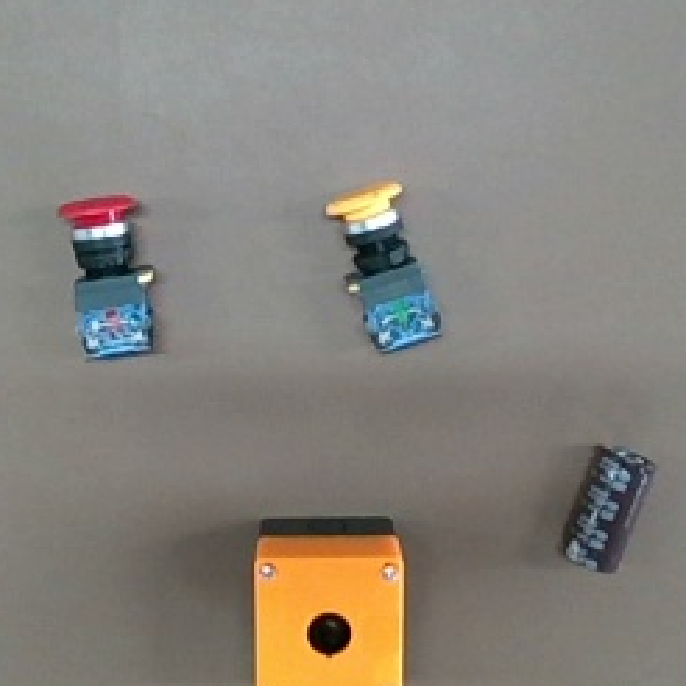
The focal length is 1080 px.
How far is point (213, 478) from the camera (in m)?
0.574
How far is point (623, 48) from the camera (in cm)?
54.3
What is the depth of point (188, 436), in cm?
57.0
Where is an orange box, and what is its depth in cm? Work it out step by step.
Pixel: (330, 575)
Edge pixels: (255, 614), (402, 614)
Span in pixels = 402 - 255 = 147 px
Physical span ≈ 7.1 cm
Distance from the camera = focal length × physical span / span in pixels = 1080 × 7.1 / 147 = 52.2 cm
